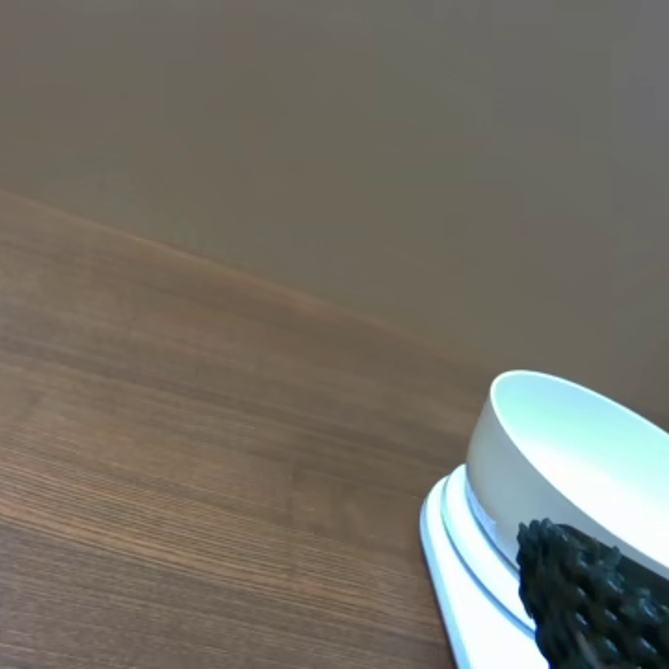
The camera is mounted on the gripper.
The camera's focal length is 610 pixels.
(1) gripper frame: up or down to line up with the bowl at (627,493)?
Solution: You'd move down.
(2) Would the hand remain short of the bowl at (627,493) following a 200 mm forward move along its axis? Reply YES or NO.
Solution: YES
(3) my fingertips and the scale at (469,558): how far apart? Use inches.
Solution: It measures 11.1 in.
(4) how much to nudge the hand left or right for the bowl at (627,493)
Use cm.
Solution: Estimate: 24.9 cm right.
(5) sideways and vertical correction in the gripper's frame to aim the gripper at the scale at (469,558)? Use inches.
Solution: Go 4.7 in right and 7.3 in down.
